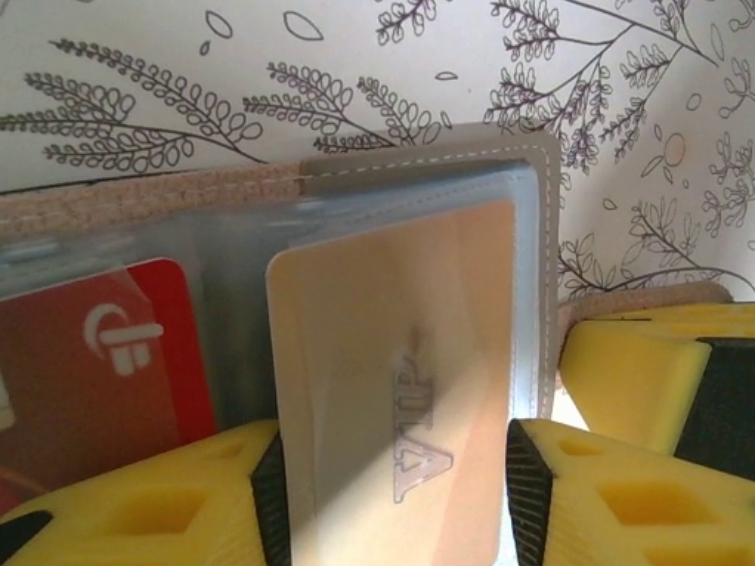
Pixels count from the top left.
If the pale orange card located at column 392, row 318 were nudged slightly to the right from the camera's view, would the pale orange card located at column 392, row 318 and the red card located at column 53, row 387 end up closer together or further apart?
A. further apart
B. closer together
A
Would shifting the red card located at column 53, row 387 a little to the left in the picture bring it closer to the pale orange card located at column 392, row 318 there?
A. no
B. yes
A
